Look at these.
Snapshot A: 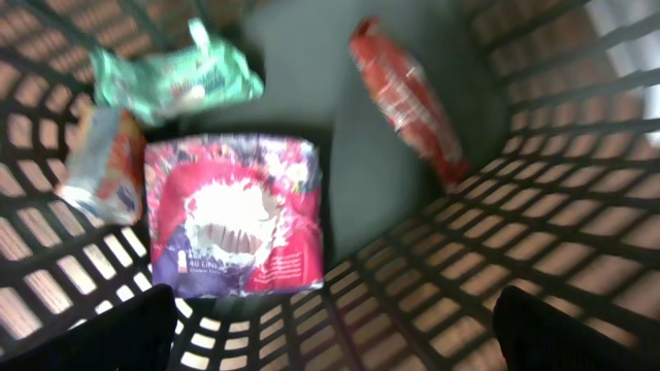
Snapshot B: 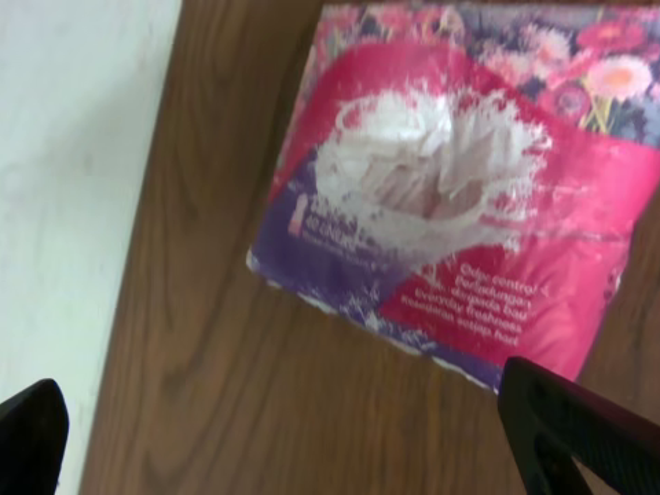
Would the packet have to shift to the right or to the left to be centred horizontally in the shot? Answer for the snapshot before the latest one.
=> right
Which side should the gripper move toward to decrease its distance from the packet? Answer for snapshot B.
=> right
